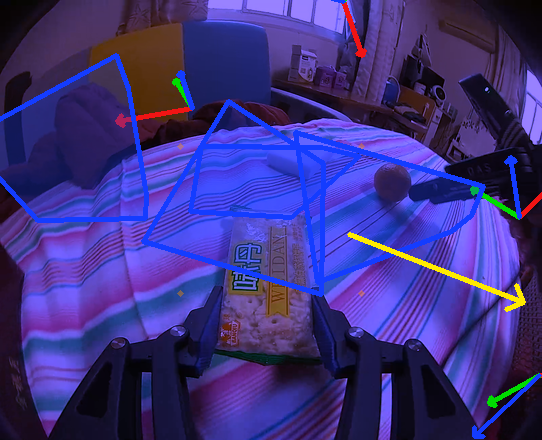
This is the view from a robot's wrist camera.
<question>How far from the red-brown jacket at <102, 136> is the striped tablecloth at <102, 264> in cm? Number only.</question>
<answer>19.6</answer>
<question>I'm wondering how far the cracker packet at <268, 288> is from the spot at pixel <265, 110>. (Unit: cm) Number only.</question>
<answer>42.7</answer>
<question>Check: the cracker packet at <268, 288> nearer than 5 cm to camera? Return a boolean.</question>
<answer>false</answer>
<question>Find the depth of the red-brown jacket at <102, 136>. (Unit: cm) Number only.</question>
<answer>19.2</answer>
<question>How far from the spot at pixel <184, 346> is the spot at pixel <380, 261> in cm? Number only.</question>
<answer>16.2</answer>
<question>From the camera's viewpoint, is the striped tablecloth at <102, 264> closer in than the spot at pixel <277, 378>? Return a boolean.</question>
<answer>false</answer>
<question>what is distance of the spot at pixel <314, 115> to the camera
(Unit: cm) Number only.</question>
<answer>63.3</answer>
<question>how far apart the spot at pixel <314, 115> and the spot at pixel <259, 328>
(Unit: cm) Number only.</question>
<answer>73.3</answer>
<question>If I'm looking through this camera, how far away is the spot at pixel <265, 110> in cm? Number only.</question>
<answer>40.5</answer>
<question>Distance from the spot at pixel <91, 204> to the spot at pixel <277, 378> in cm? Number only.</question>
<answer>26.3</answer>
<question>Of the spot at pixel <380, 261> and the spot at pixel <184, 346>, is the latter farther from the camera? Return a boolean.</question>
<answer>false</answer>
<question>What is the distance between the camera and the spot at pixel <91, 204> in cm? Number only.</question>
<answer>18.5</answer>
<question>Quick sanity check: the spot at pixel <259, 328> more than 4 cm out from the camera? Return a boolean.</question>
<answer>true</answer>
